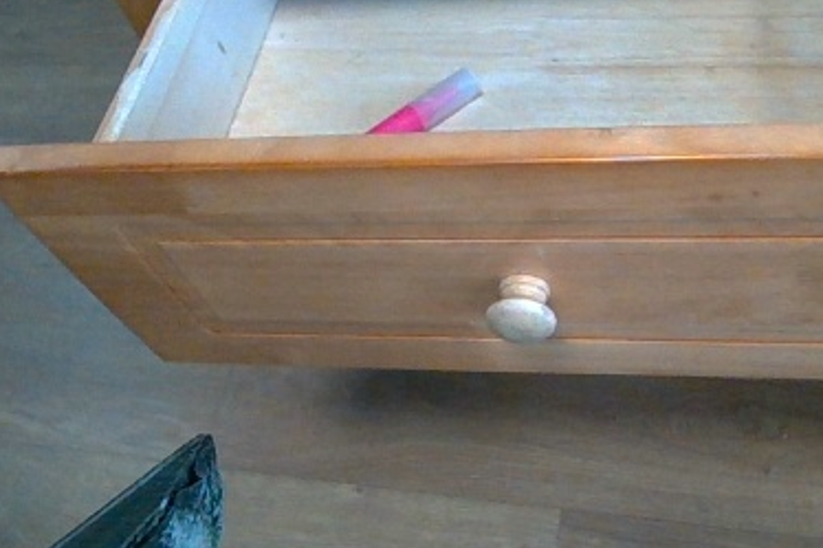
The lateral move that lines the hand up with the pink marker is 2.5 centimeters to the left.
The image puts the drawer at x=760, y=146 at a depth of 24.7 centimeters.
The gap between the jaw tips and the round knob is about 20.2 centimeters.
The drawer at x=760, y=146 lies to the gripper's right.
